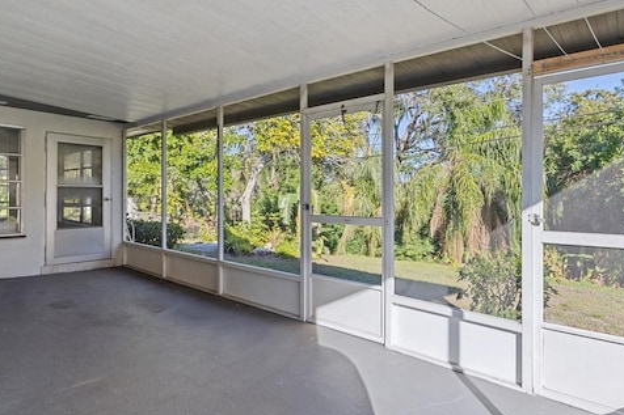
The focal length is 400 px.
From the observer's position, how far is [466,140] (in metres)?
2.91

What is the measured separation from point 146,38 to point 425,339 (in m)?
3.18

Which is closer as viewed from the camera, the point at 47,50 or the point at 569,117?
the point at 569,117

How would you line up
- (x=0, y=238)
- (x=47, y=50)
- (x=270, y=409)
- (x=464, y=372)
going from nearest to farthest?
(x=270, y=409) < (x=464, y=372) < (x=47, y=50) < (x=0, y=238)

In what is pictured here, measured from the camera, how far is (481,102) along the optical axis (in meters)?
2.83

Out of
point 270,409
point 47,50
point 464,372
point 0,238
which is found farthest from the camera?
point 0,238

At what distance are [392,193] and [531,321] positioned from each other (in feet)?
4.53

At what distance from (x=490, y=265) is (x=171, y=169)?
476cm

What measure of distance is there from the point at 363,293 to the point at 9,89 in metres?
4.90

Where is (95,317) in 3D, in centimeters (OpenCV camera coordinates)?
(-221, 112, 417)

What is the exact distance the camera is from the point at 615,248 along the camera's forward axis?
2.26 metres

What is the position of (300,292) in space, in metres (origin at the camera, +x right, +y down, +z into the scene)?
(-0.11, 0.86, 4.06)

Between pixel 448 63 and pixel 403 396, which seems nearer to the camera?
pixel 403 396

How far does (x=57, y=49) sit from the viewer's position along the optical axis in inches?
134

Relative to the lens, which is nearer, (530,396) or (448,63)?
(530,396)

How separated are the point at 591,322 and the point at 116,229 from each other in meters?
6.98

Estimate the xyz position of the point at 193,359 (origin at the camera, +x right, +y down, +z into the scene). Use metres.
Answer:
(-0.91, 1.16, 3.12)

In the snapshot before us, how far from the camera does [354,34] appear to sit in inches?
112

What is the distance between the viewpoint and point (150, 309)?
4.46 metres

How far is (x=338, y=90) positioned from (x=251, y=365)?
2530 mm

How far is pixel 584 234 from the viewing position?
2.36m

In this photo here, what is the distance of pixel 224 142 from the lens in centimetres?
499

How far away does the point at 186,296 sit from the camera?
502cm
